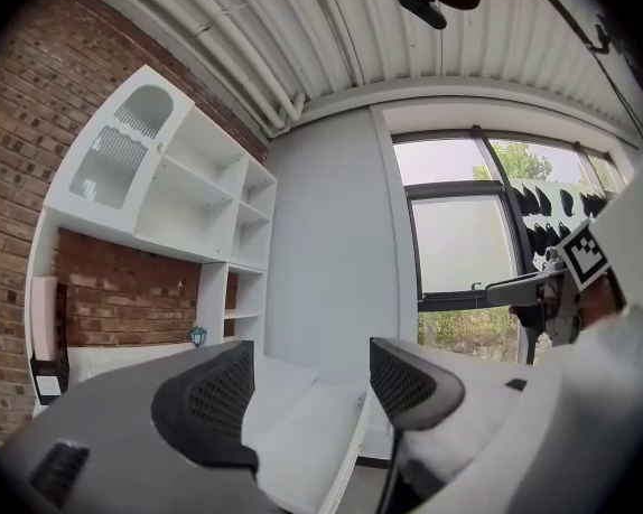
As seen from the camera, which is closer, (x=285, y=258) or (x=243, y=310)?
(x=243, y=310)

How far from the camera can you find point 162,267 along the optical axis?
66.0 centimetres

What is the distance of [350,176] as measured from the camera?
1.13 metres

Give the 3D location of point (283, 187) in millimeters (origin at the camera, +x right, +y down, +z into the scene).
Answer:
(-309, -579, 1317)

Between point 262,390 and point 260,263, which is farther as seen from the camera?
point 260,263

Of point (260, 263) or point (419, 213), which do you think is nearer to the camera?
point (260, 263)

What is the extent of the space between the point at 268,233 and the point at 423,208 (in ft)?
3.90

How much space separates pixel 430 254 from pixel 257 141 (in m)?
1.83

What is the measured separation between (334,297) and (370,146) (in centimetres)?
113.7

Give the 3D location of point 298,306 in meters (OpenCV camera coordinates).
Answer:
(-0.143, 0.313, 1.036)

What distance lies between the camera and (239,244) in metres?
1.08

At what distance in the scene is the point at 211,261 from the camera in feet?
2.39

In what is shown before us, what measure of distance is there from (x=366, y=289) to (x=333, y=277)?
8.26 inches

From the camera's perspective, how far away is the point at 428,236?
1.15 metres

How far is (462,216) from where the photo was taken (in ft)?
3.55

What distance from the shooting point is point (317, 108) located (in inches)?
49.59

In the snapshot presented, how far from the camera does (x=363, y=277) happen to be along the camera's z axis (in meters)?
0.94

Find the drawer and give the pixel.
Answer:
(306,449)
